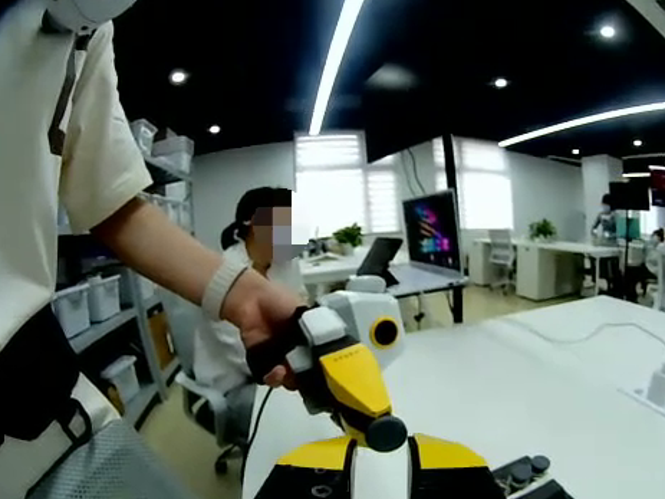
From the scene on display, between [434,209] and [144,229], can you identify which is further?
[434,209]

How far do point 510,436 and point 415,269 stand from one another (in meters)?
0.750

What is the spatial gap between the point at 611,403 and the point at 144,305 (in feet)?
7.239

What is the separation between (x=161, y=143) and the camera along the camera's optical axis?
8.321 feet

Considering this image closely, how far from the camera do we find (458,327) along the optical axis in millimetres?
714

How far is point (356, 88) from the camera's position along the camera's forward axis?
3394mm

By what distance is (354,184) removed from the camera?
4550mm

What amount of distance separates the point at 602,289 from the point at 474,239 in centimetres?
221.3

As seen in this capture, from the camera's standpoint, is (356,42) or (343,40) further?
(356,42)

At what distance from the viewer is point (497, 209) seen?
4561 mm

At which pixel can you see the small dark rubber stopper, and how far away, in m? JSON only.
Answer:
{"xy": [387, 432], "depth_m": 0.107}

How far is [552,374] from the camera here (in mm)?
398

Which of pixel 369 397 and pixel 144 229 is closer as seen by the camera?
pixel 369 397

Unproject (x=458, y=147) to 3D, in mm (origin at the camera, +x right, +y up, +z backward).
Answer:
(2024, 1763, -4566)

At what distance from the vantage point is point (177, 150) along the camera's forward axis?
2.652m

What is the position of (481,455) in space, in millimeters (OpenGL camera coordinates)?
(168, -235, -261)

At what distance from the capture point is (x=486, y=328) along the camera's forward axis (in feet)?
2.216

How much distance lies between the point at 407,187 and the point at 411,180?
13.5 centimetres
